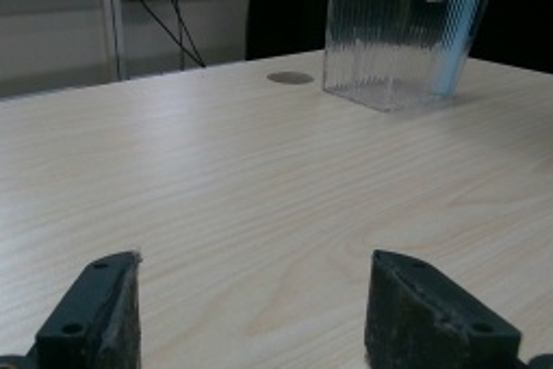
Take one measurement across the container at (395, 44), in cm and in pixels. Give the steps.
Actual span ≈ 12.3 cm
Edge pixels: (324, 52), (469, 52)
Span in pixels = 469 - 324 = 145 px
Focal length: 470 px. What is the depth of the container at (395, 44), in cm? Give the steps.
Distance = focal length × actual span / span in pixels = 470 × 12.3 / 145 = 39.9 cm
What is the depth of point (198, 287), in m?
0.21
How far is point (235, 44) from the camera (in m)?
1.86
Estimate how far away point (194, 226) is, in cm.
24.8
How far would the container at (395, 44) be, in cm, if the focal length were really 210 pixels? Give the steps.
Distance = focal length × actual span / span in pixels = 210 × 12.3 / 145 = 17.8 cm
